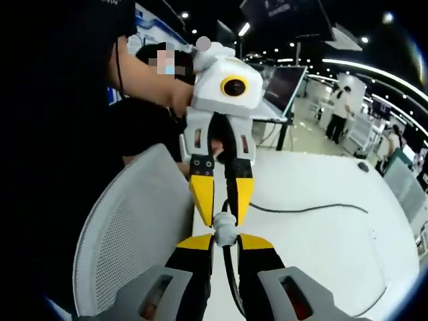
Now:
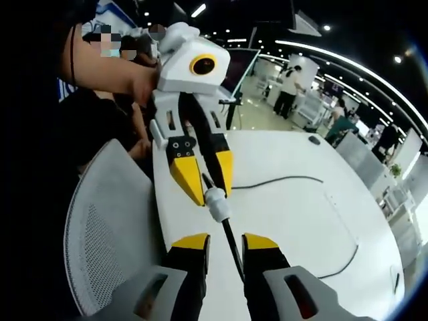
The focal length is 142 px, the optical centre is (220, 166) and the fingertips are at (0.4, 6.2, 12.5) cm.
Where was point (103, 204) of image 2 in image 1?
[138, 201]
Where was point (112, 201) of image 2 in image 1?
[148, 200]
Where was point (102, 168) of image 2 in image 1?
[142, 170]
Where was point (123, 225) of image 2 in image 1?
[154, 225]
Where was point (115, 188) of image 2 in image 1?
[153, 189]
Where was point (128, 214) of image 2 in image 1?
[161, 216]
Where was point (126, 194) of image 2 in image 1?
[164, 197]
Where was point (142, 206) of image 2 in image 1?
[178, 212]
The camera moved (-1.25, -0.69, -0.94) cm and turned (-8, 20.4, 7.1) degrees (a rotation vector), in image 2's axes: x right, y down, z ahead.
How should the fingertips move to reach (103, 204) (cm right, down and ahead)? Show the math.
Match in image 1: (138, 201)
Lens distortion: too large to triangulate
Depth ≈ 18.0 cm
Right of the camera ≈ -20.5 cm
Down from the camera ≈ 6.7 cm
Offset = (right, down, depth) - fingertips = (-20.5, 6.7, 18.0) - (0.4, 6.2, 12.5) = (-20.9, 0.5, 5.5) cm
Between the fingers? no
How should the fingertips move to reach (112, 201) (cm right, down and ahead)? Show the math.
Match in image 1: (148, 200)
Lens distortion: too large to triangulate
Depth ≈ 20.2 cm
Right of the camera ≈ -20.1 cm
Down from the camera ≈ 6.6 cm
Offset = (right, down, depth) - fingertips = (-20.1, 6.6, 20.2) - (0.4, 6.2, 12.5) = (-20.5, 0.4, 7.7) cm
Between the fingers? no
